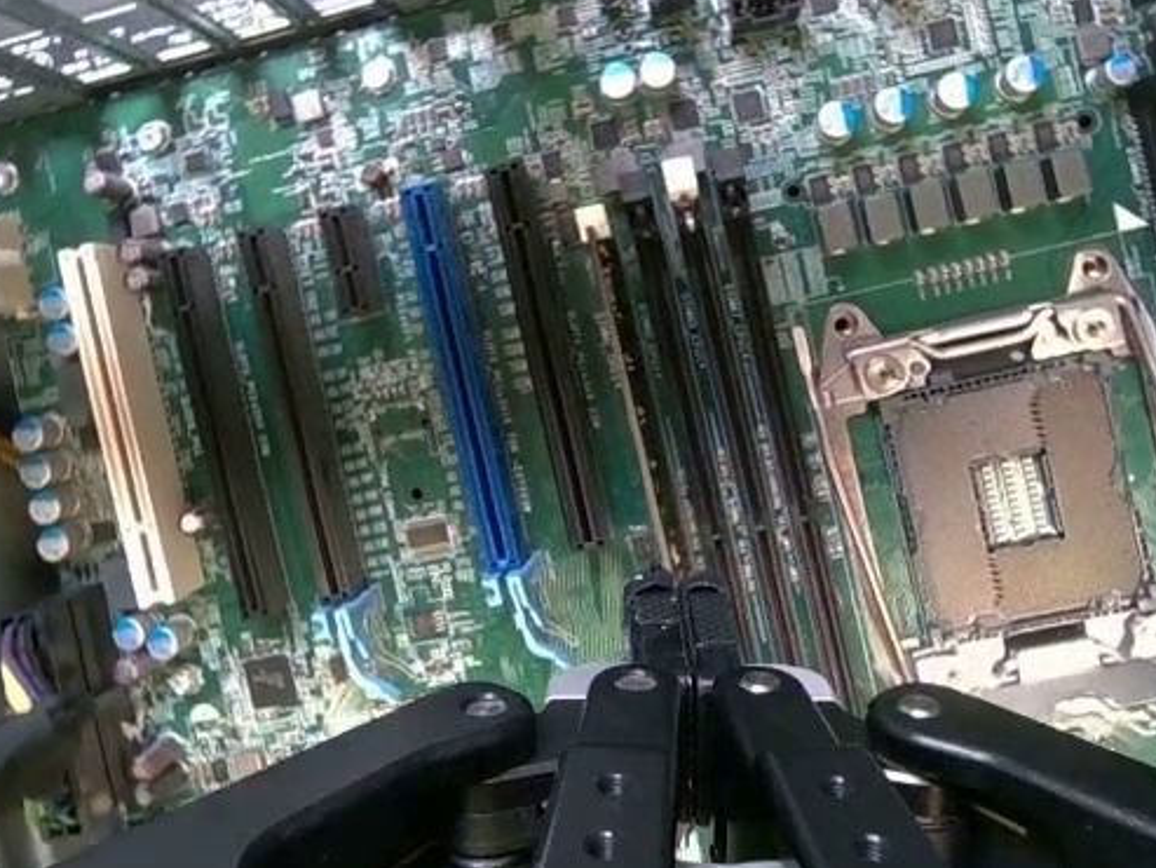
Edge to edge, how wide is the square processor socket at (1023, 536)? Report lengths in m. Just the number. 0.048
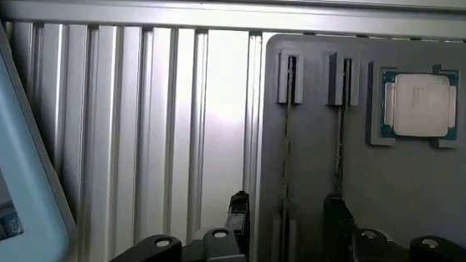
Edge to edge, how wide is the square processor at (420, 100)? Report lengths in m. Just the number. 0.050
